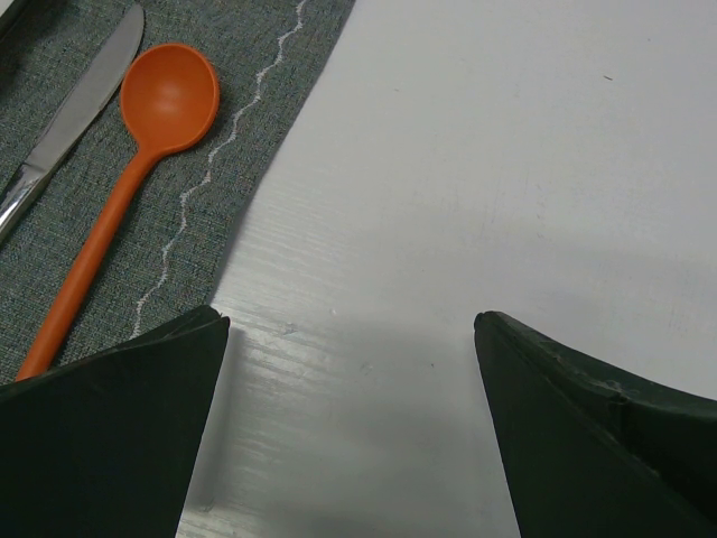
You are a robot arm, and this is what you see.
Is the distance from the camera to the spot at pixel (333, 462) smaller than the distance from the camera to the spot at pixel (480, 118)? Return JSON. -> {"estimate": true}
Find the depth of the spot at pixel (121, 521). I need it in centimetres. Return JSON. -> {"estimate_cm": 8.6}
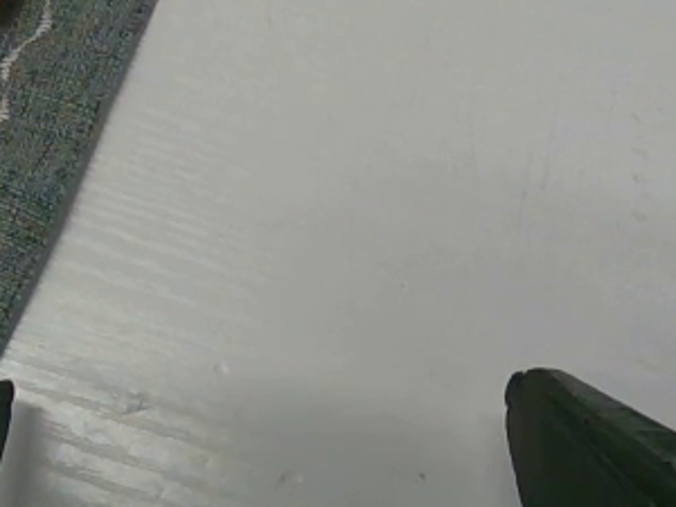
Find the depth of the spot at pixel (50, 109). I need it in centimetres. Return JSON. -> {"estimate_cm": 17.9}
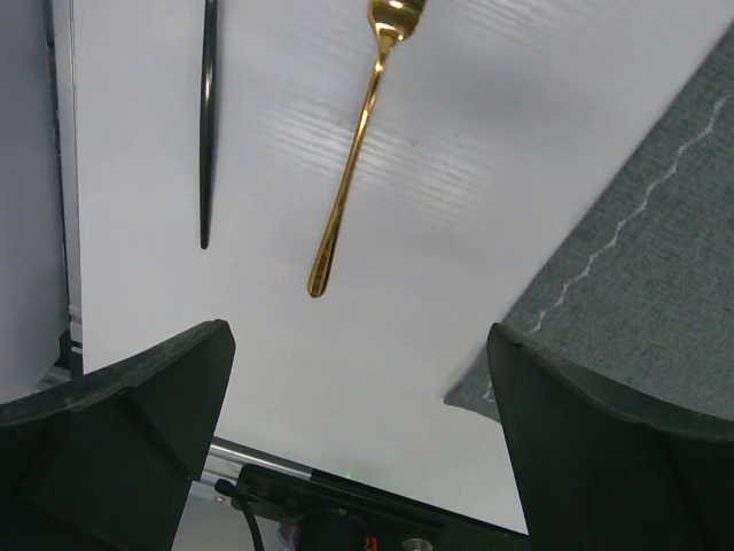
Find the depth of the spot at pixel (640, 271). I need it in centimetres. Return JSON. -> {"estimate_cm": 25.4}
